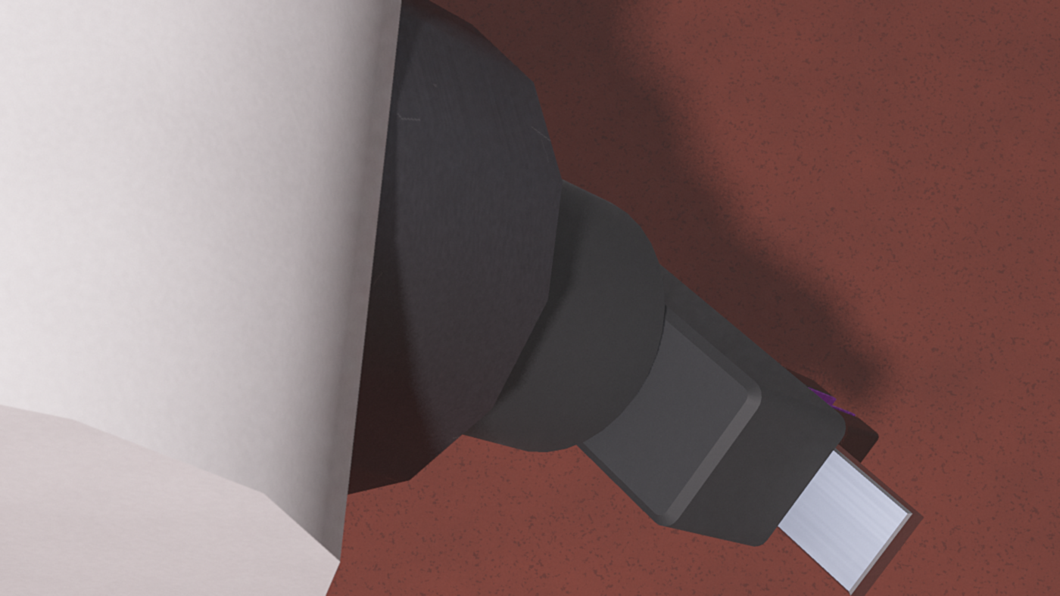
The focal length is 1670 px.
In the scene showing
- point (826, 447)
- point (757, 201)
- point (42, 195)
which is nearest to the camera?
point (42, 195)

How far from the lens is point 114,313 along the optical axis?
0.154 m

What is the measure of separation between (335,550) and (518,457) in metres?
0.402

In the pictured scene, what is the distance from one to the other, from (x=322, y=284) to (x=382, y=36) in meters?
0.040

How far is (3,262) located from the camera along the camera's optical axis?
150 millimetres

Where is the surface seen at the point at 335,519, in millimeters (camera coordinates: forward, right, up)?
(182, -21, -24)

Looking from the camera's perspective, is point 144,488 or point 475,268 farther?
point 475,268

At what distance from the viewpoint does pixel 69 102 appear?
0.520ft

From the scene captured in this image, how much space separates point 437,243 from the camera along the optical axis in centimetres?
21.8

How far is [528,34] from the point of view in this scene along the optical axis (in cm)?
65.8

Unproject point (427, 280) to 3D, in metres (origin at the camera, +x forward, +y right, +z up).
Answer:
(0.218, -0.013, 0.002)

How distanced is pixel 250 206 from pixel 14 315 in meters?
0.030

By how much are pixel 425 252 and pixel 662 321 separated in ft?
0.262

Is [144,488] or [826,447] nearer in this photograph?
[144,488]

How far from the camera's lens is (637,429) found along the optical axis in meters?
0.289

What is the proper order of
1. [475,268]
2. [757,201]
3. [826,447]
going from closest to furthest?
[475,268], [826,447], [757,201]

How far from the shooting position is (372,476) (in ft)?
0.791

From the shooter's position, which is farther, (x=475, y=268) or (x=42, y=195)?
(x=475, y=268)

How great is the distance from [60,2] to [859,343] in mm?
471

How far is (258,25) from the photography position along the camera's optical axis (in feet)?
0.584

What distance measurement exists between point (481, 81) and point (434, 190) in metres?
0.024

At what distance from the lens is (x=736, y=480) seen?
286 mm

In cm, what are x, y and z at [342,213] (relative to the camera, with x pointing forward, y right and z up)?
(18.9, -2.1, 1.0)
